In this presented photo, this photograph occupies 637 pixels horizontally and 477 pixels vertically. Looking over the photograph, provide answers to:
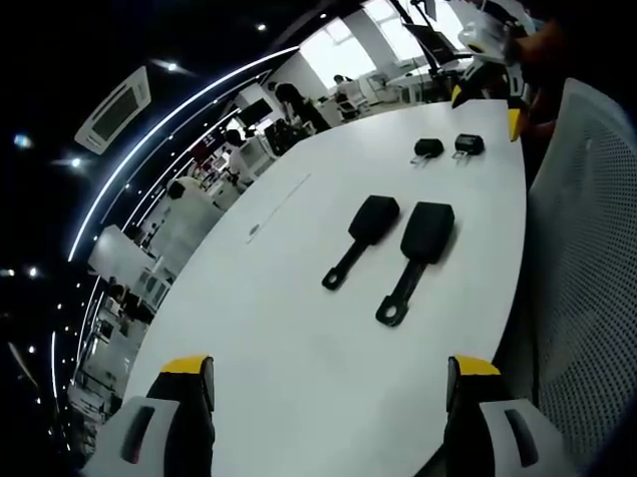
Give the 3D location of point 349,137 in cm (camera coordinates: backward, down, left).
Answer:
(-70.1, -36.5, -10.7)

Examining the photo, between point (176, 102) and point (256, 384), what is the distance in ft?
19.01

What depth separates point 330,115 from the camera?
3576mm

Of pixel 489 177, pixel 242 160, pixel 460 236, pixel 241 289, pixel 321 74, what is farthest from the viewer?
pixel 321 74

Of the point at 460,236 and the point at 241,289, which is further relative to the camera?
the point at 241,289

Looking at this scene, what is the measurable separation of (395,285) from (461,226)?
11.2 cm

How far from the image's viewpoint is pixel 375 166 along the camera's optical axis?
43.9 cm

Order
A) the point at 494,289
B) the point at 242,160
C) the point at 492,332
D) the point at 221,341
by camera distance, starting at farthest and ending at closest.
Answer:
the point at 242,160, the point at 221,341, the point at 494,289, the point at 492,332

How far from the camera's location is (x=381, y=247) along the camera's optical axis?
0.28 metres

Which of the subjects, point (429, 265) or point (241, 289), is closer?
point (429, 265)

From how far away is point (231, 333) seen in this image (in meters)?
0.34

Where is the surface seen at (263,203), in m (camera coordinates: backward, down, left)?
(-0.712, -0.121, 0.190)

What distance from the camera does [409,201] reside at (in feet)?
1.00

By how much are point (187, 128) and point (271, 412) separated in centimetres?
698.0

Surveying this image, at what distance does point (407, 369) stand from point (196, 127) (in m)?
7.03

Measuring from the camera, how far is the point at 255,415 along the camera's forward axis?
0.20 m

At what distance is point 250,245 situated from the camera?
1.776 ft

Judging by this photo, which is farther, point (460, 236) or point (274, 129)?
point (274, 129)

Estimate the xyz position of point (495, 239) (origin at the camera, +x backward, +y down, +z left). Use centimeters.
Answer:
(-17.9, -0.4, -19.8)

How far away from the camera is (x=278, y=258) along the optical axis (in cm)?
41.1

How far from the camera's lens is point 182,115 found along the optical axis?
4080 millimetres

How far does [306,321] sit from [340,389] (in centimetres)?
10.6

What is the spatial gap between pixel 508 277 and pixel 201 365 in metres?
0.26
